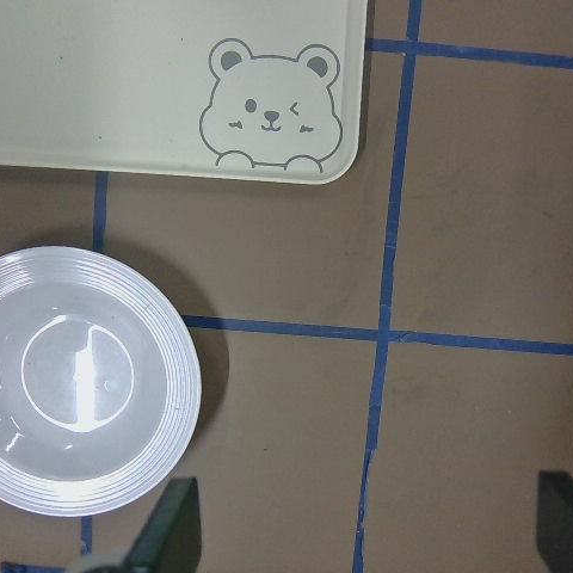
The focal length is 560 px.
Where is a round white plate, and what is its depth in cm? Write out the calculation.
Pixel: (71, 382)
Opposite edges: (69, 248), (69, 515)
Apparent size = 515 - 248 = 267 px
True size ~ 22.5 cm
Depth = focal length * true size / apparent size = 560 * 22.5 / 267 = 47.2 cm
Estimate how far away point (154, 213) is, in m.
0.463
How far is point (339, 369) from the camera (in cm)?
48.4
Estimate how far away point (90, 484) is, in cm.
47.0
